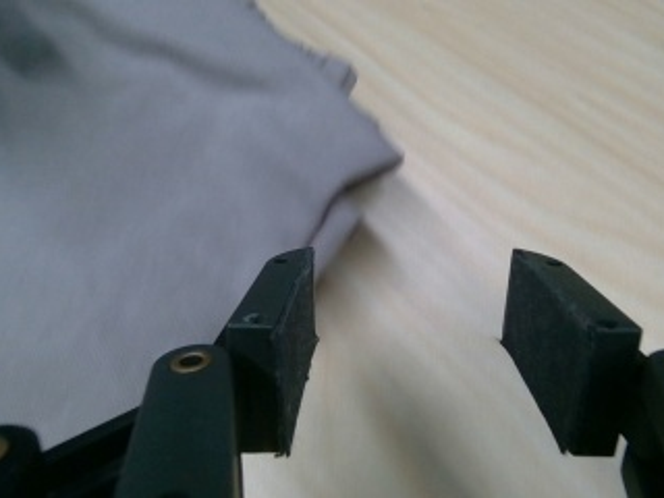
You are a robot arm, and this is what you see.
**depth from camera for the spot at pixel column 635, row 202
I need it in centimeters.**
17

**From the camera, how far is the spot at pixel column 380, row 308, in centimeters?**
16

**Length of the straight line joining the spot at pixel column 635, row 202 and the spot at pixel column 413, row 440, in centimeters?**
13

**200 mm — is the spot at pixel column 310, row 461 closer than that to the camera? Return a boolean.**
True

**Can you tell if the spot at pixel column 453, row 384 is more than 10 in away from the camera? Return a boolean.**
False

